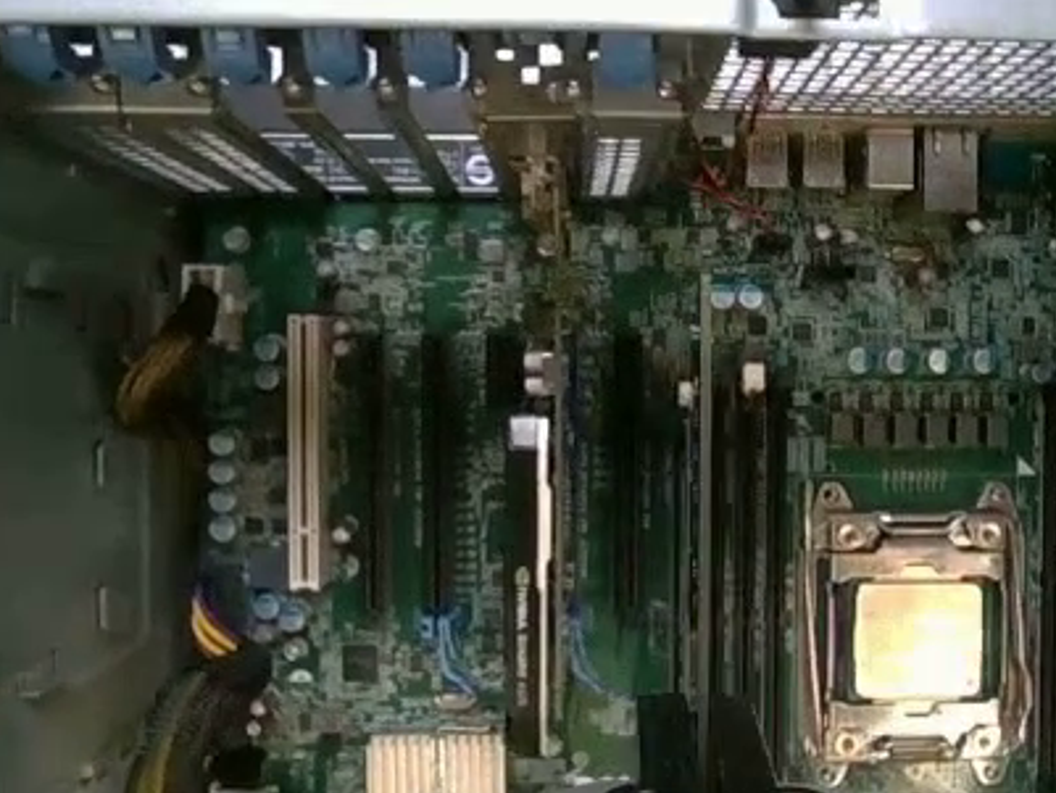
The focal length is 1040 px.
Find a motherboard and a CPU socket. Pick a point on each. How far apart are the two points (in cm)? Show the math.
Motherboard: at (691, 438), depth ≈ 33.5 cm
CPU socket: at (915, 596), depth ≈ 34.0 cm
Gap in the image plane ≈ 9.1 cm
Depth gap = 34.0 − 33.5 = 0.5 cm
Straight-line distance = √(gap in the image plane² + depth gap²) = √(9.1² + 0.5²) = 9.1 cm
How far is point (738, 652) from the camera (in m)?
0.341
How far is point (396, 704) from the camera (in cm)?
34.0
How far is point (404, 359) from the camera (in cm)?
33.7
